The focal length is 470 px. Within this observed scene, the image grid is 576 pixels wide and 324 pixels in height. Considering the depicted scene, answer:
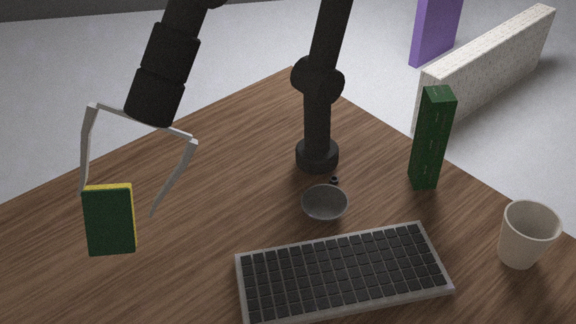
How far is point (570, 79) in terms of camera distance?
2247 millimetres

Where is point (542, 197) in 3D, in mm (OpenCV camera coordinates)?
(924, 127, 1715)

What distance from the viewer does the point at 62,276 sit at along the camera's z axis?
72.2cm

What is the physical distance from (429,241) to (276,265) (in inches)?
9.40

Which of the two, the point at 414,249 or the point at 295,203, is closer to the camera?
the point at 414,249

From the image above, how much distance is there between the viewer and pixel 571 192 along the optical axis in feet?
5.661

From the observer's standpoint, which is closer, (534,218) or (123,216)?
(123,216)

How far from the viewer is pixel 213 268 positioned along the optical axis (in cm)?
72.1

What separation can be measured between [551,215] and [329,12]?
0.430 m

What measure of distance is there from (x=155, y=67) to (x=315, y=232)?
0.364m

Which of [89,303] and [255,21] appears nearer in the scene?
[89,303]

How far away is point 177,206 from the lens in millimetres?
816

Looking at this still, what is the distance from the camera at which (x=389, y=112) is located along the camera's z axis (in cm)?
211.3

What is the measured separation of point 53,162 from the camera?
1.955m

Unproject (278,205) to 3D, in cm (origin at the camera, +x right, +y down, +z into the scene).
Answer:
(-1.6, 7.4, 81.0)

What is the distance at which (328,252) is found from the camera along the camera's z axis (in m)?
0.717

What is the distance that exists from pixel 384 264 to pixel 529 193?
1273mm
